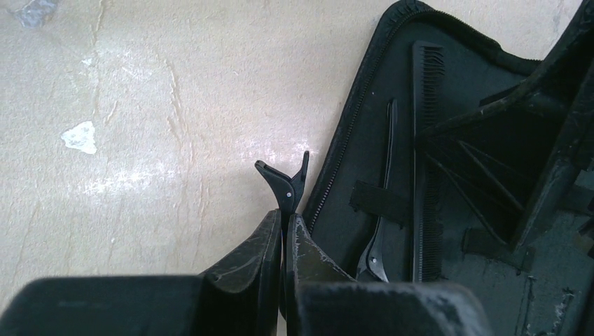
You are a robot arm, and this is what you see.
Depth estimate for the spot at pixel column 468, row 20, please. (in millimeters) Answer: 212 millimeters
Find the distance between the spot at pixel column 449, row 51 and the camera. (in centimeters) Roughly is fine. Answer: 20 centimeters
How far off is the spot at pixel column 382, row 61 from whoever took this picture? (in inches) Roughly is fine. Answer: 7 inches
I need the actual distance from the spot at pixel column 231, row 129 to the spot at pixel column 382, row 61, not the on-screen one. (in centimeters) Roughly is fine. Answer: 10 centimeters
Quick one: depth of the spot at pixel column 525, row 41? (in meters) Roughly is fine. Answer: 0.22 meters
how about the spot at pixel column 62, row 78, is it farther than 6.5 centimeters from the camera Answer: Yes
